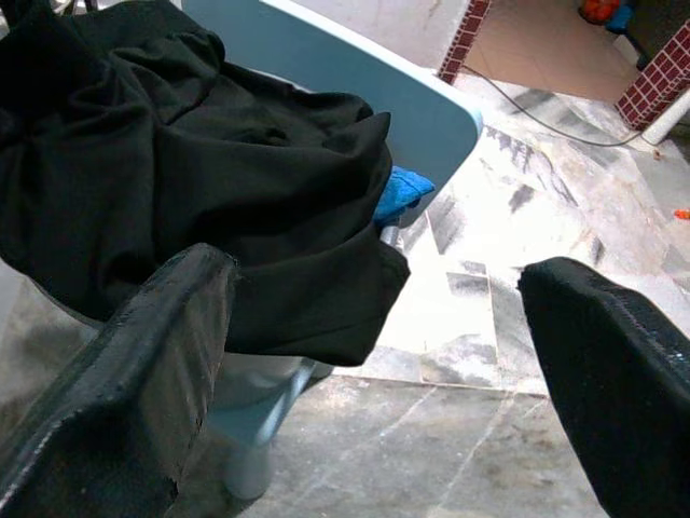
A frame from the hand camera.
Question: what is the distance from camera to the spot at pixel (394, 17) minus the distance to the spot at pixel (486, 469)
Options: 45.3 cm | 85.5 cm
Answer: 45.3 cm

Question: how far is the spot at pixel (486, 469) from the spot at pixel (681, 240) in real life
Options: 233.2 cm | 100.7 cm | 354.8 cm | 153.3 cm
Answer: 100.7 cm

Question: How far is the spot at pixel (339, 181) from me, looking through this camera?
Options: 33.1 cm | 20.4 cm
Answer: 33.1 cm

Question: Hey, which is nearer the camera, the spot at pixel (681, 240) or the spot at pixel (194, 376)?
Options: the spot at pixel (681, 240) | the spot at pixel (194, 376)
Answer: the spot at pixel (194, 376)

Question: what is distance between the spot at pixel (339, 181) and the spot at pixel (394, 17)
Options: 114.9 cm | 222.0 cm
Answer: 114.9 cm

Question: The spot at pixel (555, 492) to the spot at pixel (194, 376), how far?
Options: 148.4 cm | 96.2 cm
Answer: 96.2 cm

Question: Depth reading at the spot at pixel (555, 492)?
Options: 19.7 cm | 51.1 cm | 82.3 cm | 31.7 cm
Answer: 82.3 cm

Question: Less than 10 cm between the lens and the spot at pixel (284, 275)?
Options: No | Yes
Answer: No

